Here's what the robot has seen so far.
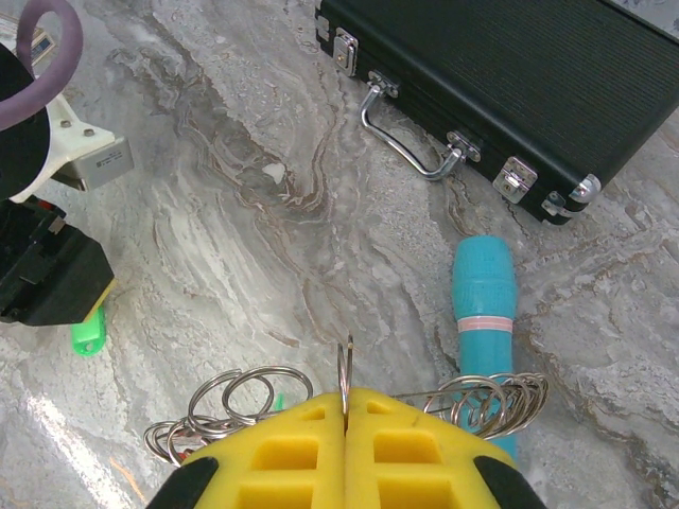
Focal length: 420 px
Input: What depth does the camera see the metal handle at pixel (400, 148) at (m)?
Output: approximately 0.370 m
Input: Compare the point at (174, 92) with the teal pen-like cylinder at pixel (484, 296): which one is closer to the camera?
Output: the teal pen-like cylinder at pixel (484, 296)
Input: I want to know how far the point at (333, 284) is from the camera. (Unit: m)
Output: approximately 0.322 m
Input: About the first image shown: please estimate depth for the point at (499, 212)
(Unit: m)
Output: approximately 0.356 m
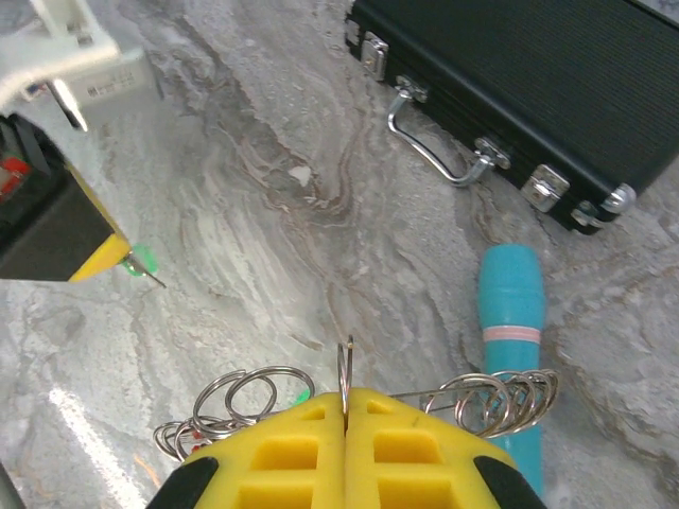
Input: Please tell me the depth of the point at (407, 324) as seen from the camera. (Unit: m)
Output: approximately 0.310 m
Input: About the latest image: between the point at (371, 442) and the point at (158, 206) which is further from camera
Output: the point at (158, 206)
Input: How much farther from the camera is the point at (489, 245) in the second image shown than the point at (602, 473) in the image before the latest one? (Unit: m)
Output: 0.065 m
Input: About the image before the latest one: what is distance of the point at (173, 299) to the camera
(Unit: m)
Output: approximately 0.312 m
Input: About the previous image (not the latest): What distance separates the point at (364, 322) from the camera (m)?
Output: approximately 0.311 m
